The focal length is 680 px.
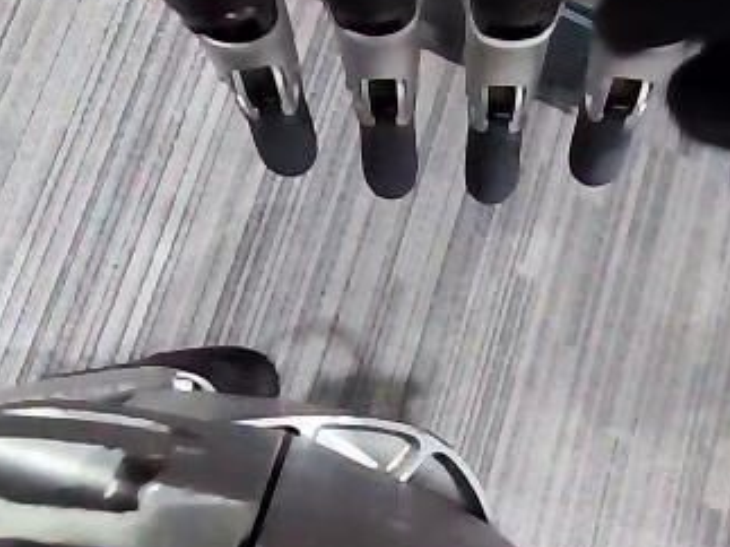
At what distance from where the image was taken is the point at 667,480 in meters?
0.566

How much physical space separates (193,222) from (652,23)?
53.2cm

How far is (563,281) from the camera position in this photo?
59.3cm

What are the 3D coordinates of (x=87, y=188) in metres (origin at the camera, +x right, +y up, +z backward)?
(-0.207, 0.062, -0.572)

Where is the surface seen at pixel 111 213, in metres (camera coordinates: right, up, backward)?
(-0.190, 0.043, -0.570)

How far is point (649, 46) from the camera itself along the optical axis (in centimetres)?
7.3

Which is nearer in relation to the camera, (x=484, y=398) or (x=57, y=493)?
(x=57, y=493)

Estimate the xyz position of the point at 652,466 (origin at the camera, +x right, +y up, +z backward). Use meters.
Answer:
(0.255, -0.171, -0.567)

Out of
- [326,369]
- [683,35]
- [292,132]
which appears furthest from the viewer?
[326,369]

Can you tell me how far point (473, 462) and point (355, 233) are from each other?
0.215m

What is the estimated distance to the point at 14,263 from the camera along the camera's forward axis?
21.93 inches

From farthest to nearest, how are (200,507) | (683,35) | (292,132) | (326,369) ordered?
(326,369) > (292,132) > (200,507) > (683,35)

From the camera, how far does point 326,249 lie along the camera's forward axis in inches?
22.81

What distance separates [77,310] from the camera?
0.554 m

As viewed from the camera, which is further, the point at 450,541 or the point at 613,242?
the point at 613,242

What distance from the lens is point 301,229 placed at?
1.906 ft

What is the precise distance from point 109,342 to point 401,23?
47.3 cm

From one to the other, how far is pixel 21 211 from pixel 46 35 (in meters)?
0.138

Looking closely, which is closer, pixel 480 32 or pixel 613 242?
pixel 480 32

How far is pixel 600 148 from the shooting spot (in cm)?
15.5

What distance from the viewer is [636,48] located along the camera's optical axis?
0.074 metres

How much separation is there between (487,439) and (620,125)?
44.8 centimetres

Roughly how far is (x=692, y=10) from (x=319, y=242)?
0.522 metres
